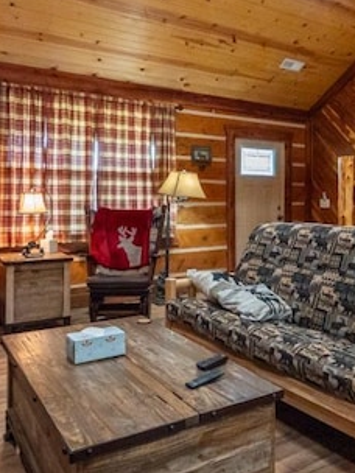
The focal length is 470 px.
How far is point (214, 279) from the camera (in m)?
3.023
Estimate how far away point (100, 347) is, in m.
1.913
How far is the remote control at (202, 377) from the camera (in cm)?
169.9
